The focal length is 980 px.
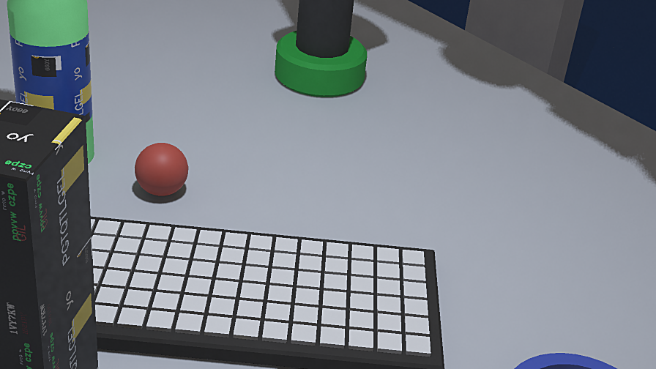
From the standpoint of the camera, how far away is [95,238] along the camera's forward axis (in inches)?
28.04

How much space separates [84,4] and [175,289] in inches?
9.49

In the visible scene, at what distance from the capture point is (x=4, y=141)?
442 millimetres

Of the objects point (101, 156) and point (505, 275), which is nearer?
point (505, 275)

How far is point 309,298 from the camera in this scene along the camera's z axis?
67.8cm

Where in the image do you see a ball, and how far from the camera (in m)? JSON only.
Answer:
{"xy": [161, 169], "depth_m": 0.767}

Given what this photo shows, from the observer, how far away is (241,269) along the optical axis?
0.703 m

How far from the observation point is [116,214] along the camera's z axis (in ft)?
2.520

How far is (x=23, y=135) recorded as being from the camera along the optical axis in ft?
1.469

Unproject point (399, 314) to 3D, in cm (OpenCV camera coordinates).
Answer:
(4.9, 9.0, 67.5)

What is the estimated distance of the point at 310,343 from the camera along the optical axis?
64.2cm

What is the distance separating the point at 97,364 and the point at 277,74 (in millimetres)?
476

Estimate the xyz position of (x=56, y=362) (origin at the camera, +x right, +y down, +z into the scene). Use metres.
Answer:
(-0.137, 0.090, 0.493)

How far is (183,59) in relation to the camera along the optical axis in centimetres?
100.1

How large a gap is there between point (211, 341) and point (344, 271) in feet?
0.388

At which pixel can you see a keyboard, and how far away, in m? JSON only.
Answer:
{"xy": [263, 297], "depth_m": 0.679}

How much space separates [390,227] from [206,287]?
178 mm

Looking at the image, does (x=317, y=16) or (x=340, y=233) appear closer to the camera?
(x=340, y=233)

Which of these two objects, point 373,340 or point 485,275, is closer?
point 373,340
